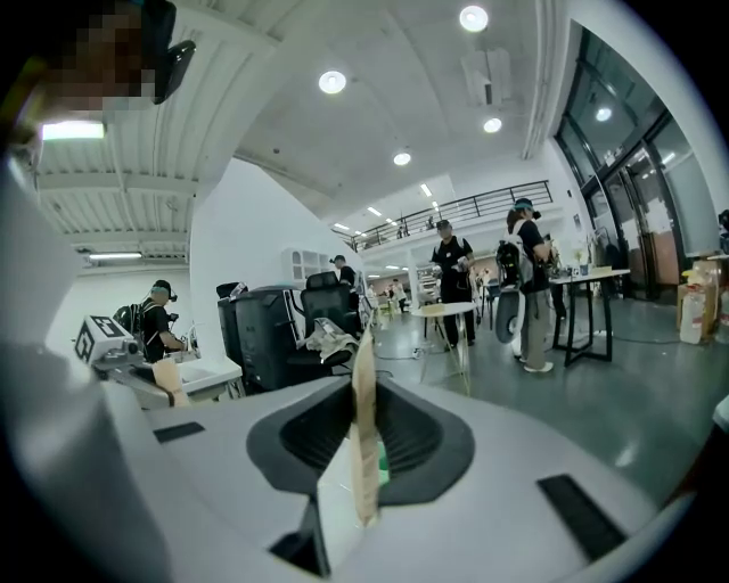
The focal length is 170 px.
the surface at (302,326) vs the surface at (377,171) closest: the surface at (302,326)
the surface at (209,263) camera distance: 1.3 m
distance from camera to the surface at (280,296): 1.5 m
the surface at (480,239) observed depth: 5.1 m
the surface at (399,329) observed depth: 3.6 m
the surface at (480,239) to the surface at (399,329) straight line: 4.3 m
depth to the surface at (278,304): 1.5 m
